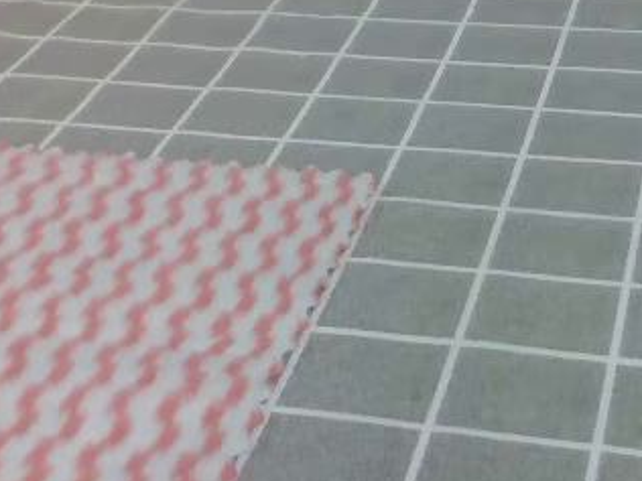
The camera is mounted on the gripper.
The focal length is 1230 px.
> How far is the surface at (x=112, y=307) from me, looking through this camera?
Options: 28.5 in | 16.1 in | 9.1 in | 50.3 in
16.1 in
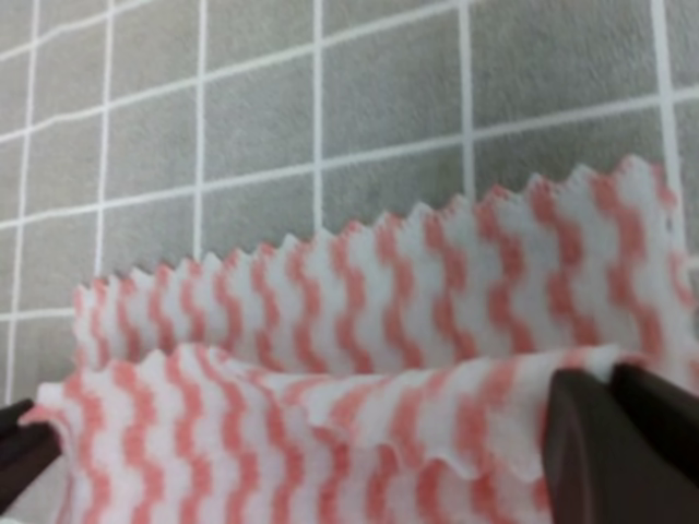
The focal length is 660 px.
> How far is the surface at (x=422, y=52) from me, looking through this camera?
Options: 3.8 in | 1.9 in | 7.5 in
7.5 in
